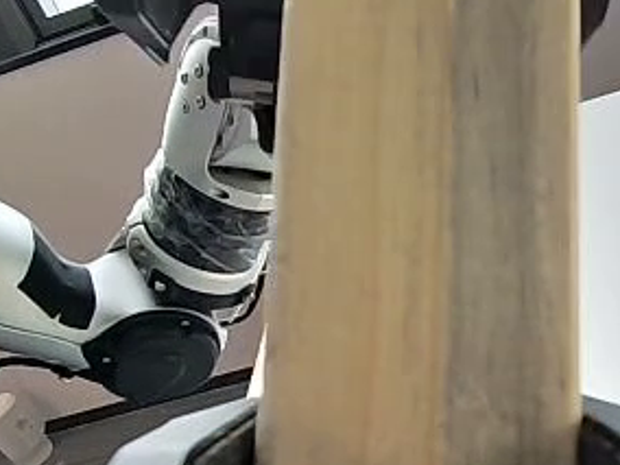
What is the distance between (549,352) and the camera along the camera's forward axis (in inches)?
3.07

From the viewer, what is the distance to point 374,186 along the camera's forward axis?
0.09 m

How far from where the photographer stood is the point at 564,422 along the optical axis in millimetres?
75

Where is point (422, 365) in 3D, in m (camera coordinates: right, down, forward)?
(0.013, 0.016, 0.079)

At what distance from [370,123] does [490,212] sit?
20mm

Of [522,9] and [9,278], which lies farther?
[9,278]

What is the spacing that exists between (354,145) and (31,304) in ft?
1.13

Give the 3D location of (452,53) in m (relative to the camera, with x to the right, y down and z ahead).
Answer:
(0.019, -0.023, 0.093)

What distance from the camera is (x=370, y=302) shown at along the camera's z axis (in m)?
0.08

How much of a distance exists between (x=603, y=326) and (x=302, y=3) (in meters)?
0.38

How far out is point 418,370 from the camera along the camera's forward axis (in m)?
0.08

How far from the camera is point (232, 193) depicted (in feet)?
1.15

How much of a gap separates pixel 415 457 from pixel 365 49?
55mm

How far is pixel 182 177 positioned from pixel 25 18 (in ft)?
4.48

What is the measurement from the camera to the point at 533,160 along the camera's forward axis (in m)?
0.09

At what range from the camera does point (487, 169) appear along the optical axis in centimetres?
8.7

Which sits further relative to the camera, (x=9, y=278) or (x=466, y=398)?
(x=9, y=278)

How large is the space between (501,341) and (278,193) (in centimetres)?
3.7

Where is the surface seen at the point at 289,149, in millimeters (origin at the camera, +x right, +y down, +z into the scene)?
(-2, -11, 97)

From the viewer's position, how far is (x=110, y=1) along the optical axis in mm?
223
